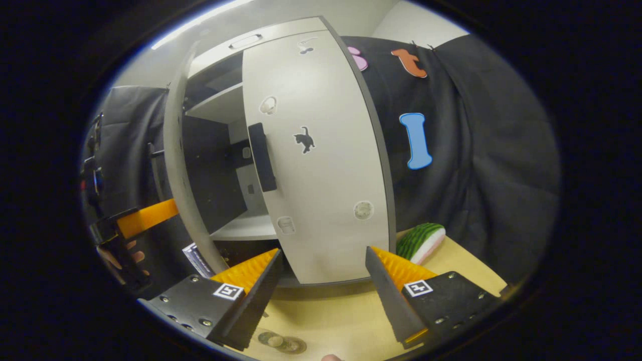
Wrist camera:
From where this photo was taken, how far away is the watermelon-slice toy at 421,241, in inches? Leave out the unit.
15.7

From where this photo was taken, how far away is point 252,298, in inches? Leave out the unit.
2.5

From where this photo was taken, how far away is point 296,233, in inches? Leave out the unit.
12.7

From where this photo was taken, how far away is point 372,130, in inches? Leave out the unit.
10.7

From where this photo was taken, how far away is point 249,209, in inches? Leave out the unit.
25.1

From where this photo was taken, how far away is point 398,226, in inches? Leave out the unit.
29.0

